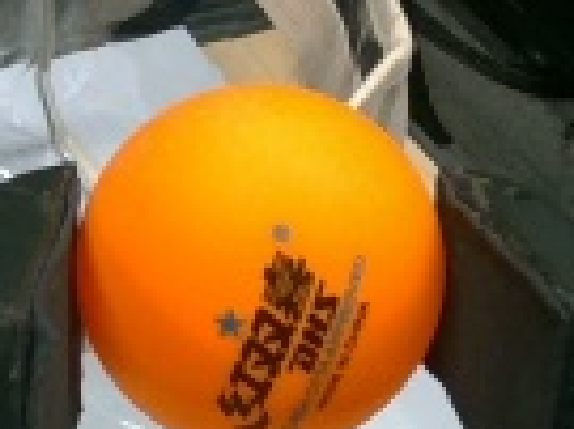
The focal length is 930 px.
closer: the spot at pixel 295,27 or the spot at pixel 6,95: spot at pixel 295,27
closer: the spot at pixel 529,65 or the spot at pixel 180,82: spot at pixel 180,82
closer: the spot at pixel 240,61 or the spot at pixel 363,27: spot at pixel 363,27
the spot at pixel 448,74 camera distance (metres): 1.655
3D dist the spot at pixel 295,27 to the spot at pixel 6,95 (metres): 0.214
